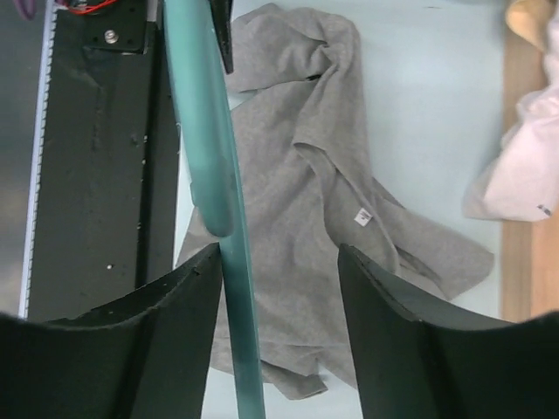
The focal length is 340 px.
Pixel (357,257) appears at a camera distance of 12.5 cm.
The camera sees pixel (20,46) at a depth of 40.6 cm.
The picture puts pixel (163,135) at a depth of 41.7 cm.
